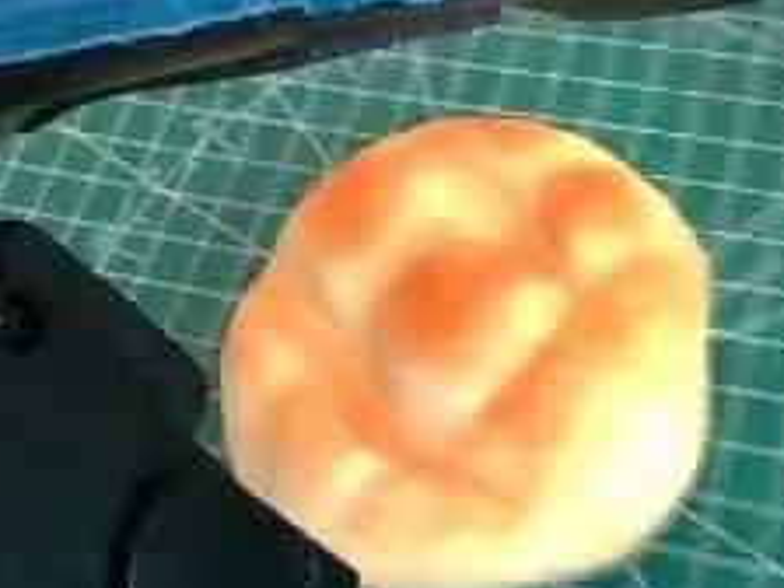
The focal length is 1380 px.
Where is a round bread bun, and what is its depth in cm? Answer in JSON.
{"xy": [460, 348], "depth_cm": 19.4}
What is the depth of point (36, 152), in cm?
28.1
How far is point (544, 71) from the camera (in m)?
0.269
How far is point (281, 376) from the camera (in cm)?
20.3
